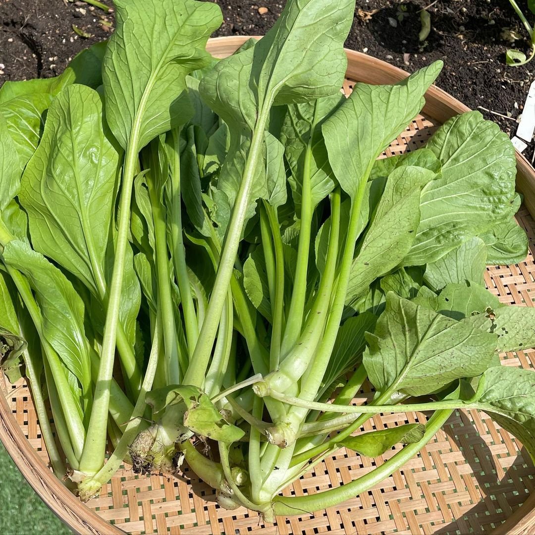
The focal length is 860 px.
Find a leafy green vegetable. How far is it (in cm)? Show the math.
Pixel: (423, 349)
Edges: (367, 349), (495, 348)
Apparent size = √((495 - 367)² + (349 - 348)²) = 128 px
Real size ≈ 8.7 cm
Depth = focal length · real size / apparent size = 860 · 8.7 / 128 = 58.5 cm
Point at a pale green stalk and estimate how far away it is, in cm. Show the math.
Pixel: (227, 258)
Edges: (194, 385), (267, 106)
Apparent size = √((267 - 194)² + (385 - 106)²) = 288 px
Real size ≈ 19.4 cm
Depth = focal length · real size / apparent size = 860 · 19.4 / 288 = 57.9 cm
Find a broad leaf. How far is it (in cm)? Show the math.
Pixel: (72, 186)
Edges: (72, 86), (74, 274)
Apparent size = √((74 - 72)² + (274 - 86)²) = 188 px
Real size ≈ 13.7 cm
Depth = focal length · real size / apparent size = 860 · 13.7 / 188 = 62.7 cm
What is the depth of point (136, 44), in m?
0.62
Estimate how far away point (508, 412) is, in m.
0.61
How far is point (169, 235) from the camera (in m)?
0.64
